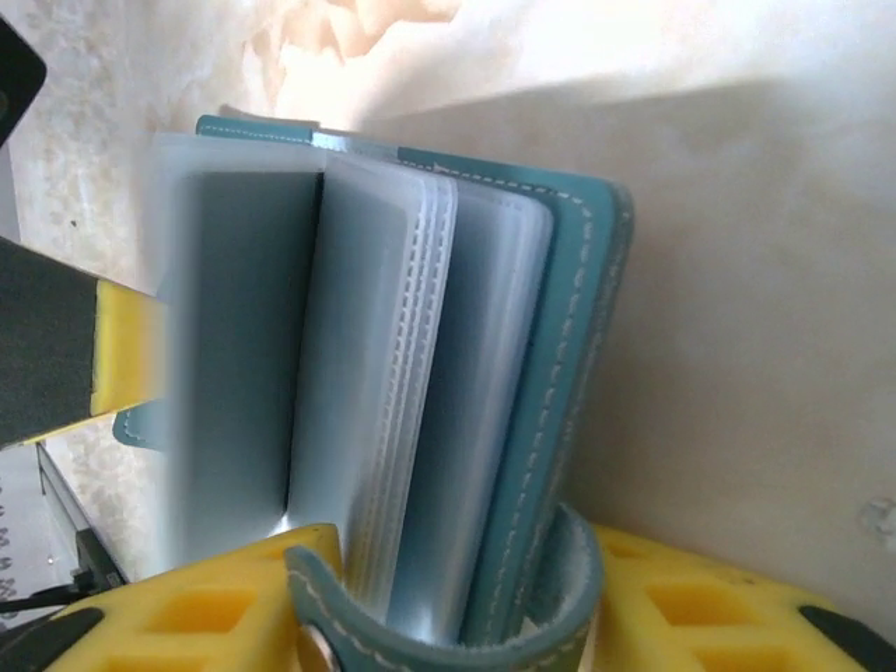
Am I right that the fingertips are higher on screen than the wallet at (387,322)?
no
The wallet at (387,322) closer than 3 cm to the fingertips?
no
